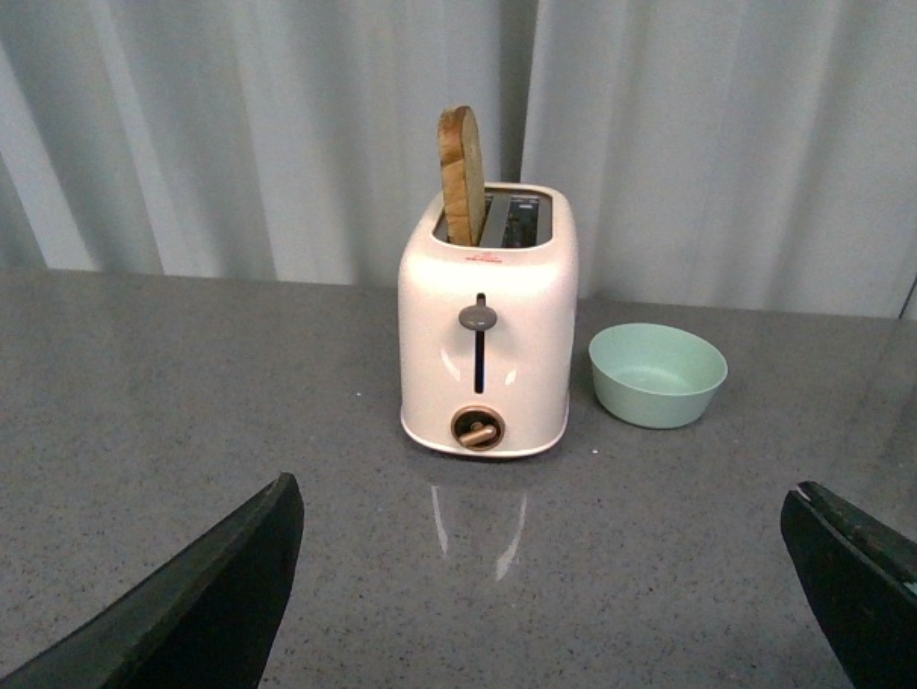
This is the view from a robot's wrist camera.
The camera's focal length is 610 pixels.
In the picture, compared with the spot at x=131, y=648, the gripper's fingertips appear higher.
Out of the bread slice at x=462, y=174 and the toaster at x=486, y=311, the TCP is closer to the toaster.
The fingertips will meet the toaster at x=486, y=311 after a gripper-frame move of 0.7 cm left, 8.8 cm down and 27.2 cm forward.
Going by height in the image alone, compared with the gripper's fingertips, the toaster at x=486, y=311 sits higher.
